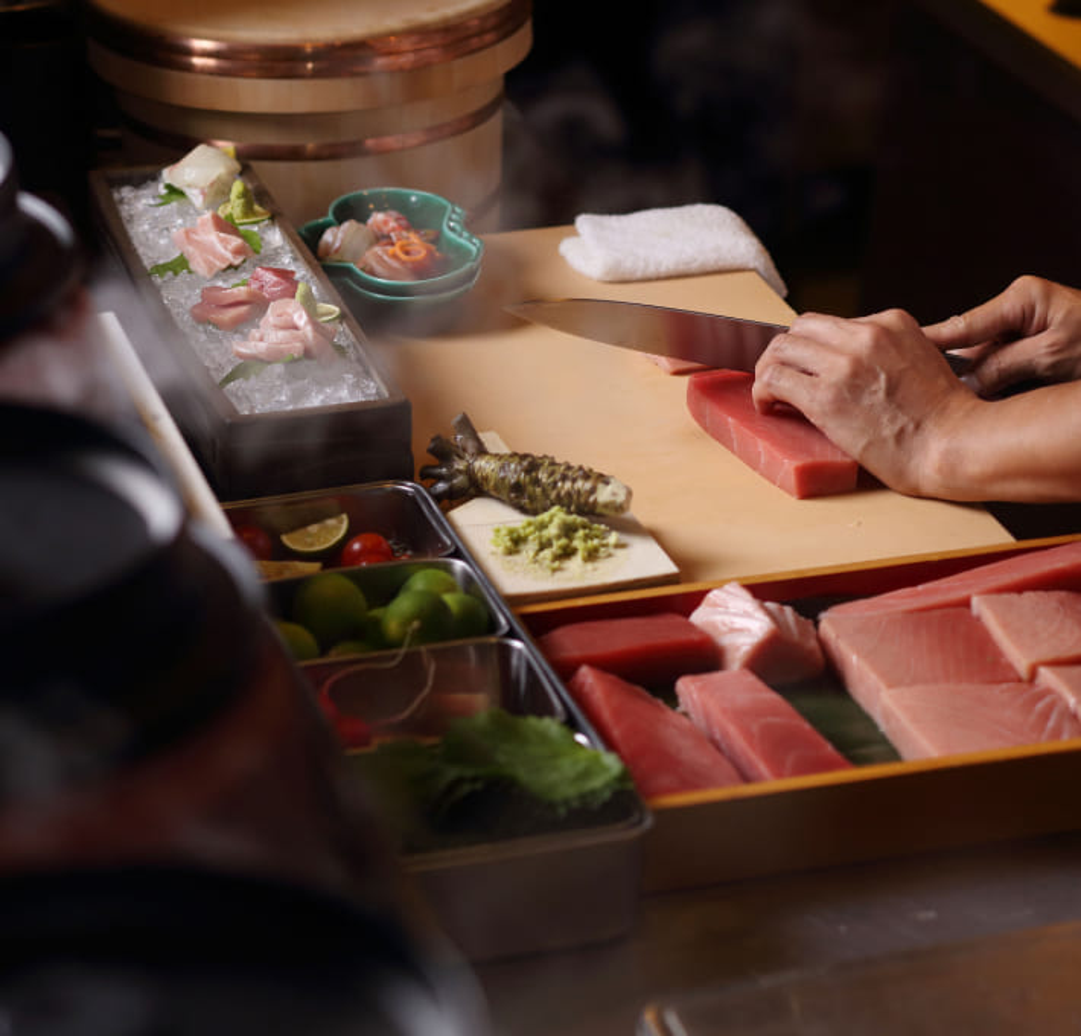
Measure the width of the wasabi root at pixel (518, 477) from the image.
0.1 feet
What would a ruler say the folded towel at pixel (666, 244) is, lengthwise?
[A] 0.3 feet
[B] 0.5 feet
B
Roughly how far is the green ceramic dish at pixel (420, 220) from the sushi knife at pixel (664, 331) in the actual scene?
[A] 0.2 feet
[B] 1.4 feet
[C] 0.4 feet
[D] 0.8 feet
D
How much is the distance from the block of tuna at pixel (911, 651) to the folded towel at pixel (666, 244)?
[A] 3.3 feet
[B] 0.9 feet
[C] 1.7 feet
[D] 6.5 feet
C
